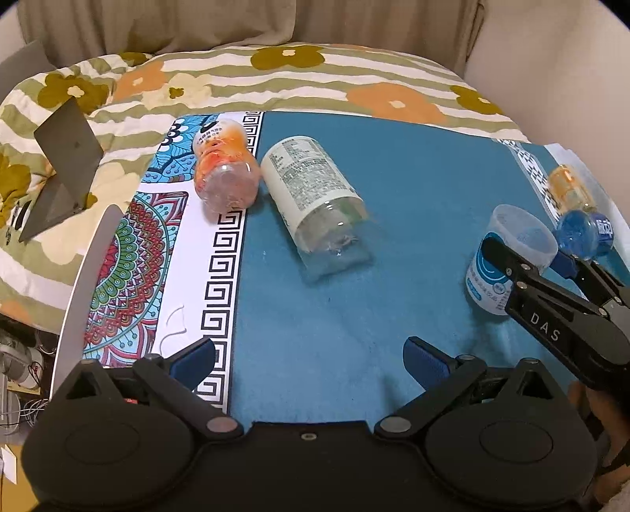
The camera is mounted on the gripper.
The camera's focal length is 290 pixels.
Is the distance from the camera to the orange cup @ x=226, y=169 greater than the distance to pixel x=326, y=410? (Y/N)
Y
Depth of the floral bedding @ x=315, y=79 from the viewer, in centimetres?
75.2 centimetres
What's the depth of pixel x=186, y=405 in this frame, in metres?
0.067 metres
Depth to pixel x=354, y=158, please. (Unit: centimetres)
31.5 centimetres
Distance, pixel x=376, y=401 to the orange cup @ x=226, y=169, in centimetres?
21.0 centimetres
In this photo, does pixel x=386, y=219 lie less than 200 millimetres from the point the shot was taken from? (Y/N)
N
